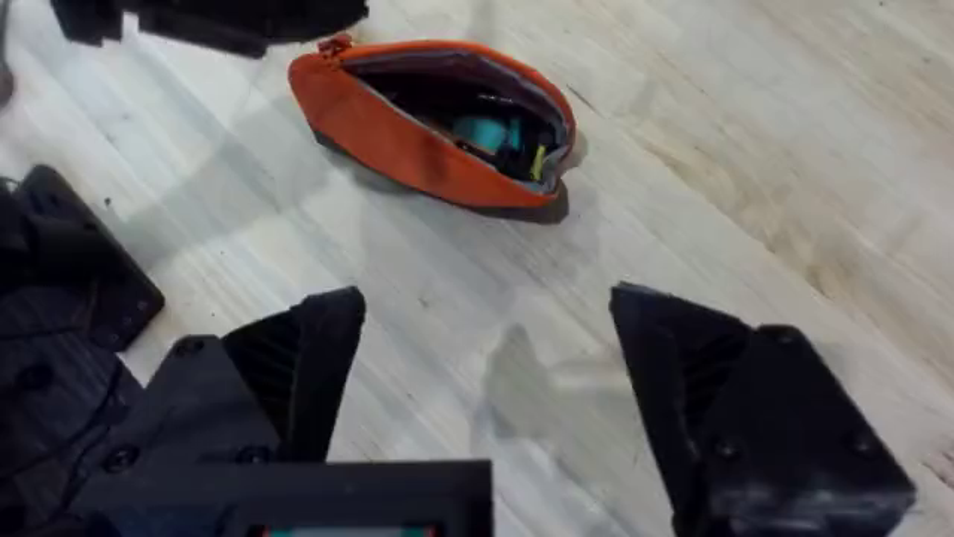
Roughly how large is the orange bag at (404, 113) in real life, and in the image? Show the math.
True span ≈ 22.1 cm
Endpoints: (295, 95), (573, 142)
Span in the image = √((573 - 295)² + (142 - 95)²) = 282 px
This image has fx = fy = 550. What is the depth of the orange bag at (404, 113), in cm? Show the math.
Depth = focal length · true span / span in the image = 550 · 22.1 / 282 = 43.1 cm
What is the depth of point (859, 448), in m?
0.104
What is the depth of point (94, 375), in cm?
147.1
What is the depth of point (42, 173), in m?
0.529
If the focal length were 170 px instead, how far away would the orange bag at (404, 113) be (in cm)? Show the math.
Depth = focal length · true span / span in the image = 170 · 22.1 / 282 = 13.3 cm
